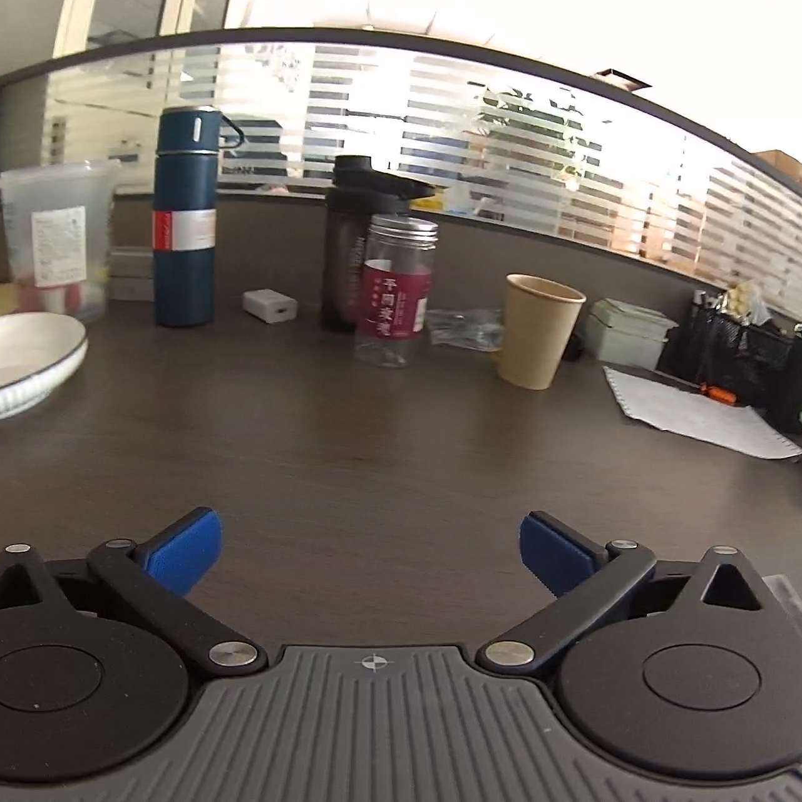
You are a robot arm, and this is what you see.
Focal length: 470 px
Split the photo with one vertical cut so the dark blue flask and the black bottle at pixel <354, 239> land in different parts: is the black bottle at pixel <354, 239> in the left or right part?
right
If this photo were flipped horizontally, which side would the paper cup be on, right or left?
left
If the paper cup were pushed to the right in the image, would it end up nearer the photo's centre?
no
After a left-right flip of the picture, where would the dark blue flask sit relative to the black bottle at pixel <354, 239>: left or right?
right
